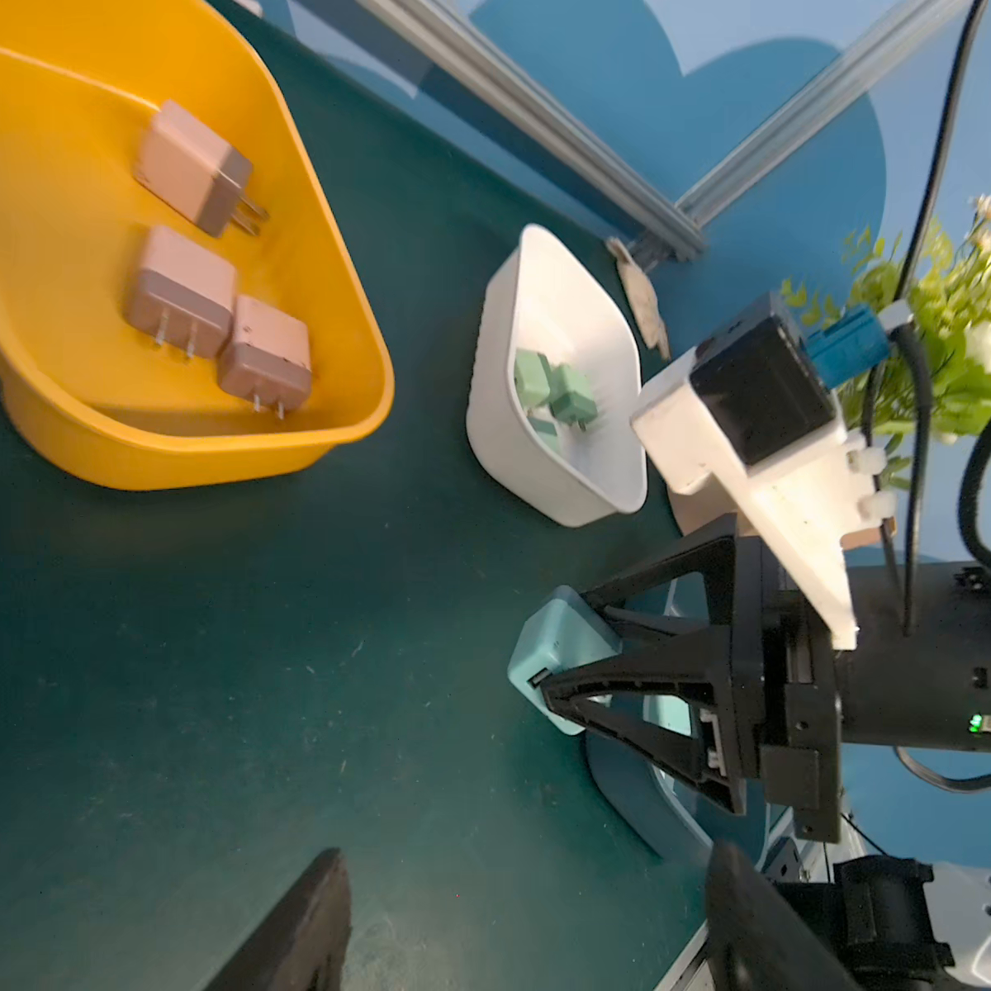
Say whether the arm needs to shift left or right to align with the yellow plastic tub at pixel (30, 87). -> Left for the yellow plastic tub at pixel (30, 87).
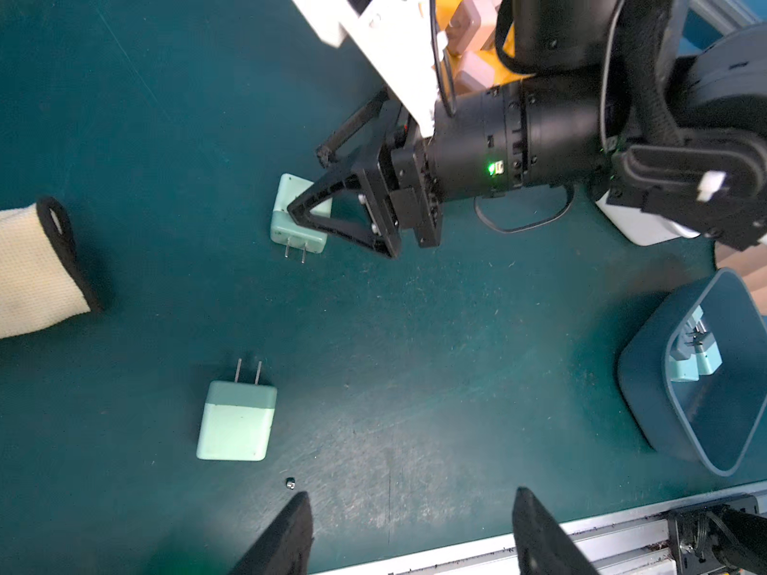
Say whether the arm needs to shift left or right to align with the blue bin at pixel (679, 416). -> Right for the blue bin at pixel (679, 416).
